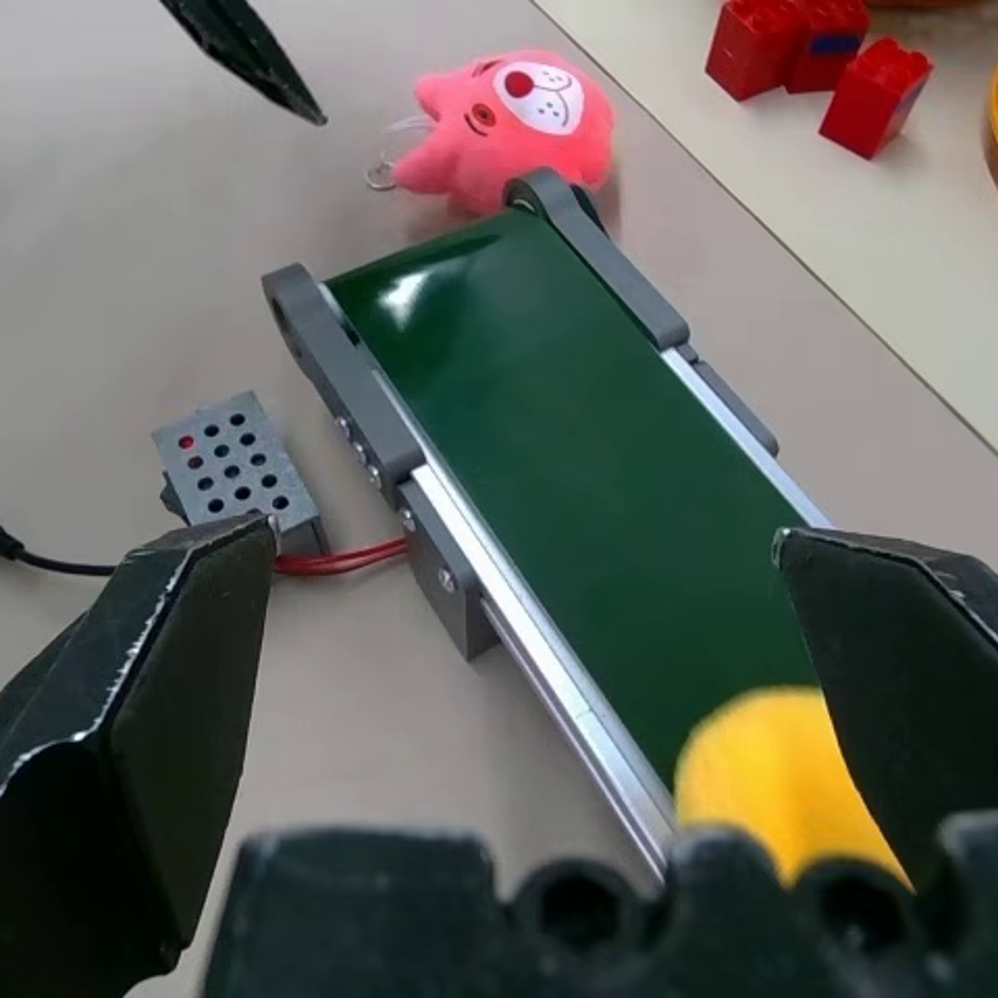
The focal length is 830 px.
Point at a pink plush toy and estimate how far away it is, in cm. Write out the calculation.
Position in the image: (514, 113)
Edge pixels: (407, 155), (609, 106)
Span in the image = √((609 − 407)² + (155 − 106)²) = 208 px
Real span ≈ 9.0 cm
Depth = focal length × real span ÷ span in the image = 830 × 9.0 ÷ 208 = 35.9 cm
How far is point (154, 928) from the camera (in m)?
0.068
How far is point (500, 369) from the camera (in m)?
0.256
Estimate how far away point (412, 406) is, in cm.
24.8
